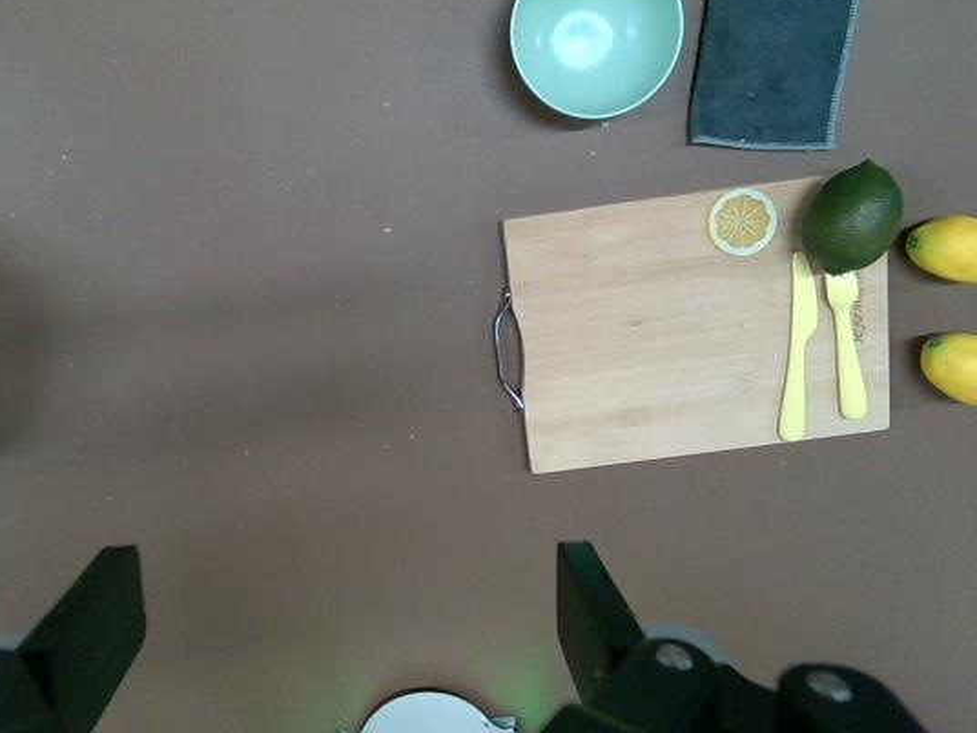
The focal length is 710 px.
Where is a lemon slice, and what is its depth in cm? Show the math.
Pixel: (744, 217)
Edge pixels: (709, 221), (777, 221)
Apparent span = 777 - 709 = 68 px
Actual span ≈ 5.9 cm
Distance = focal length · actual span / apparent span = 710 · 5.9 / 68 = 61.6 cm
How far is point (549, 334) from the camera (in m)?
0.632
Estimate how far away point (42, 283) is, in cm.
64.1
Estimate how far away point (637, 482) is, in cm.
66.4
